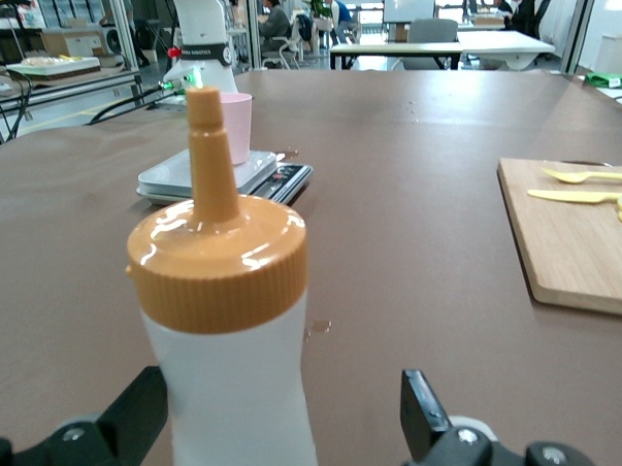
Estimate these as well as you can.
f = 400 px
[INFO] the spot at (83, 431) camera distance: 10.7 centimeters.
[INFO] the spot at (247, 423) depth estimate: 12.3 centimeters.
[INFO] range the spot at (28, 378) to the spot at (247, 423): 23.7 centimeters.
